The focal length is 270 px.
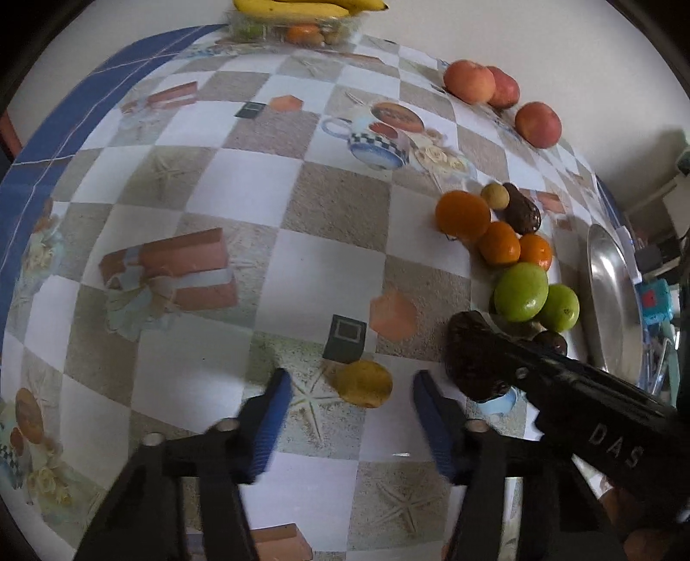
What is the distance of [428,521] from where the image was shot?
0.120 metres

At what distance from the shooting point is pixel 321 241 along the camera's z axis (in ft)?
0.499

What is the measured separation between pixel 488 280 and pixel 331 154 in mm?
148

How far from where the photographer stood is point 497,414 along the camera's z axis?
0.151 meters

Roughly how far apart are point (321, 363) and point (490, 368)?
8.7 cm

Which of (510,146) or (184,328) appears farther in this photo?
(510,146)

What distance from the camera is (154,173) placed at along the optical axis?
0.445 feet

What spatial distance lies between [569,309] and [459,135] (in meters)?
0.196

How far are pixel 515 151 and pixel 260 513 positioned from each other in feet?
1.350

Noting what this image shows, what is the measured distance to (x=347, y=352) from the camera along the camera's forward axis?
0.456ft

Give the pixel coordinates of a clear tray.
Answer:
(298, 30)

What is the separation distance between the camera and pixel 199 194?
0.141 m

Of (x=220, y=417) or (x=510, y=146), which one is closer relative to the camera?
(x=220, y=417)

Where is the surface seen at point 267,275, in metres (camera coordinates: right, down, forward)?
(-0.045, -0.016, 0.139)

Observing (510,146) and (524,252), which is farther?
(510,146)

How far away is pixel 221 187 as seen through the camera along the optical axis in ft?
0.477

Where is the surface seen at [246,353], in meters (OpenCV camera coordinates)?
(-0.053, 0.025, 0.127)

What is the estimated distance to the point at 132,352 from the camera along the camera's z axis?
109 millimetres

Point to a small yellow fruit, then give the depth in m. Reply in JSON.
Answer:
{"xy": [365, 383], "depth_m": 0.120}
